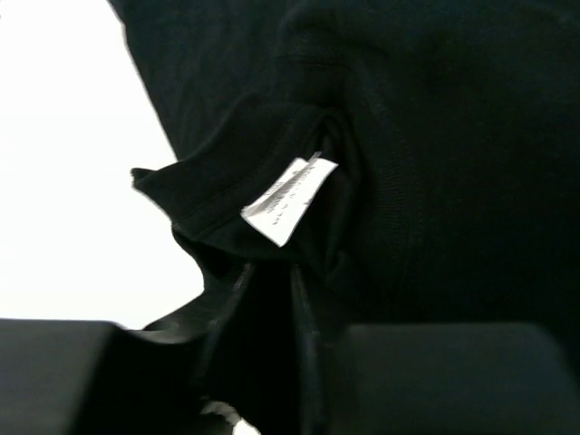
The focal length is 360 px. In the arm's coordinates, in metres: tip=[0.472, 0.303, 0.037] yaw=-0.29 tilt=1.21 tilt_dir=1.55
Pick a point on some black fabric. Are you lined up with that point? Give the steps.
Black fabric: at (441, 104)
Going straight down, the gripper lands at: (275, 262)
Offset right in the image ≈ 0.072 m
Offset up in the image ≈ 0.045 m
Image right, in the arm's axes = (cos(yaw), sin(yaw)) = (cos(-0.29), sin(-0.29)) = (0.958, -0.286)
Image up, in the arm's axes = (-sin(yaw), cos(yaw)) = (0.286, 0.958)
Move = offset right × image right + offset up × image up = 0.072 × (0.958, -0.286) + 0.045 × (0.286, 0.958) = (0.082, 0.023) m
New position = tip + move = (0.472, 0.303) + (0.082, 0.023) = (0.554, 0.326) m
Length of the move = √(0.082² + 0.023²) = 0.085 m
Lined up (within 0.02 m)? 0.085 ≥ 0.02, so no
